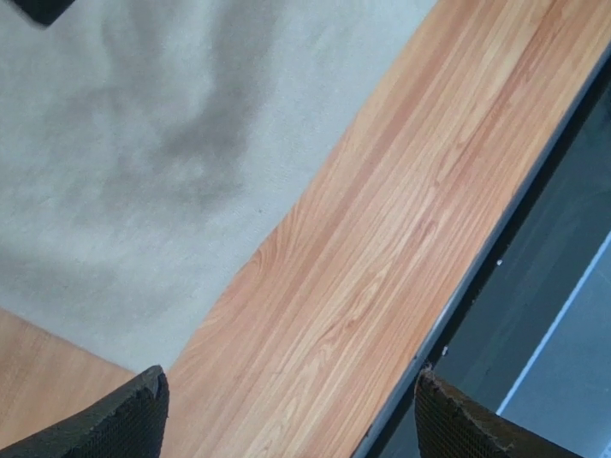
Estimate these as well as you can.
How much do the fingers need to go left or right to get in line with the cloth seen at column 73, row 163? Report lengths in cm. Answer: left by 7.7 cm
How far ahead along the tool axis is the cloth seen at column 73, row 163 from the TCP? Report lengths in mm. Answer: 84 mm
